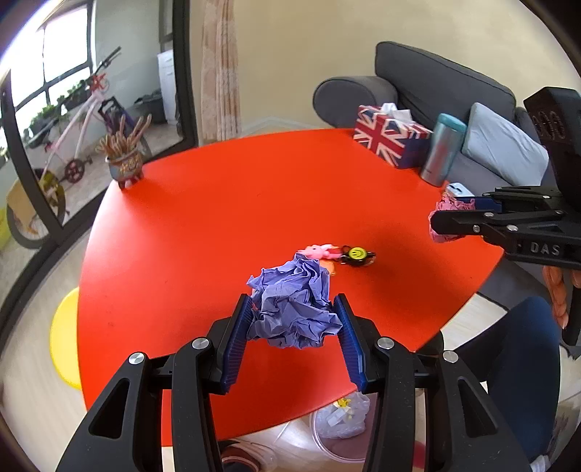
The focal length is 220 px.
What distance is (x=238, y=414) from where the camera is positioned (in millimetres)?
149

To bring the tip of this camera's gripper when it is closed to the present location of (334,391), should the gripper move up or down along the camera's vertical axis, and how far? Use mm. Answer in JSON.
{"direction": "down", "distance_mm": 95}

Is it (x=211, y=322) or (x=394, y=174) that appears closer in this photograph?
(x=211, y=322)

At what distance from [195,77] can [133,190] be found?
1.18 meters

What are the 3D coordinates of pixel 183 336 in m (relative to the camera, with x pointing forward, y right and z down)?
(0.191, -0.109, 0.090)

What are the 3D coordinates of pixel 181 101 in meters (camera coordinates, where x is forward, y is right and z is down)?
(1.080, -0.718, -0.932)

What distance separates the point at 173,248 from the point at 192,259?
0.04 meters

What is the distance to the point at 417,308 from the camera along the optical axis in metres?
0.23

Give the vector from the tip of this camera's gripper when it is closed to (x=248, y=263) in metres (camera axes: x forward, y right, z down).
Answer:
(0.124, -0.052, -0.016)

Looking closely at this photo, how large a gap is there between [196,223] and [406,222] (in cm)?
31.5

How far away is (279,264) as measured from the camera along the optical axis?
256 mm

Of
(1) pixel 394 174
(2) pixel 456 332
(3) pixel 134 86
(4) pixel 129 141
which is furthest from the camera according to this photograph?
(3) pixel 134 86

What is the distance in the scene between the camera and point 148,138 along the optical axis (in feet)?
5.31

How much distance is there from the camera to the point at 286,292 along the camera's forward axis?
10.0 centimetres

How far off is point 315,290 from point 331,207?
0.24 meters

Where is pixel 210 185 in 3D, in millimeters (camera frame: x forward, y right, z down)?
(352, -141, -104)

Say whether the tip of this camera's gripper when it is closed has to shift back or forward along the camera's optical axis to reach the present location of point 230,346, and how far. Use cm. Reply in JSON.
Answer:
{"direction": "back", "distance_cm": 5.3}

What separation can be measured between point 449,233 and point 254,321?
0.15 meters

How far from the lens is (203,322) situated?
0.666ft

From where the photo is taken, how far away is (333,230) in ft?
0.97

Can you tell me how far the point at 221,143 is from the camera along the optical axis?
46.5 cm

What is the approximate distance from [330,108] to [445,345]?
0.93 metres

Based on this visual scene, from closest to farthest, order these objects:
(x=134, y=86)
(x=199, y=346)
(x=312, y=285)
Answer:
(x=199, y=346)
(x=312, y=285)
(x=134, y=86)

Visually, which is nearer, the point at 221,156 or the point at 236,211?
the point at 236,211

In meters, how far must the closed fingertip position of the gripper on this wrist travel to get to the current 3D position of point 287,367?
0.09

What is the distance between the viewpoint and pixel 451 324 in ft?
2.23
